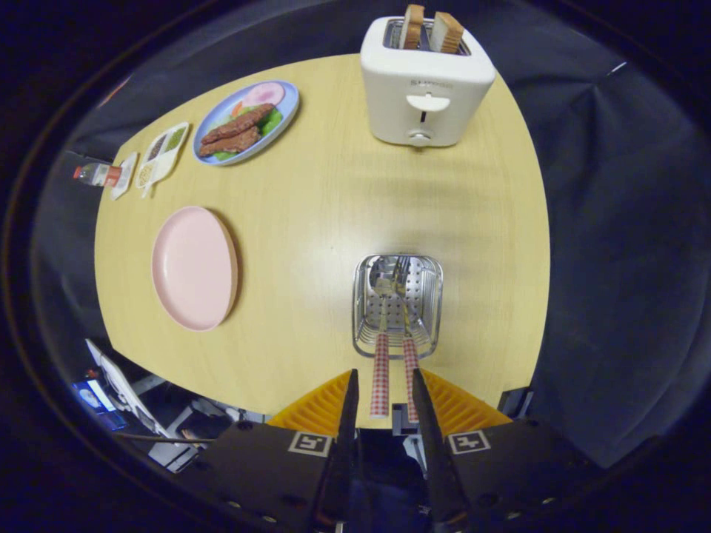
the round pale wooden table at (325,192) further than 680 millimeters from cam no
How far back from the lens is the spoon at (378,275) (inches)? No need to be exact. 11 inches
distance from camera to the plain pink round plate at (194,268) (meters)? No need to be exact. 0.33 meters
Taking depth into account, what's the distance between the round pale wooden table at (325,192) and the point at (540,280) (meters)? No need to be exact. 0.34 meters
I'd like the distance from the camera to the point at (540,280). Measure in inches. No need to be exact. 11 inches
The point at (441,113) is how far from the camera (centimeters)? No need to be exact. 19 centimeters
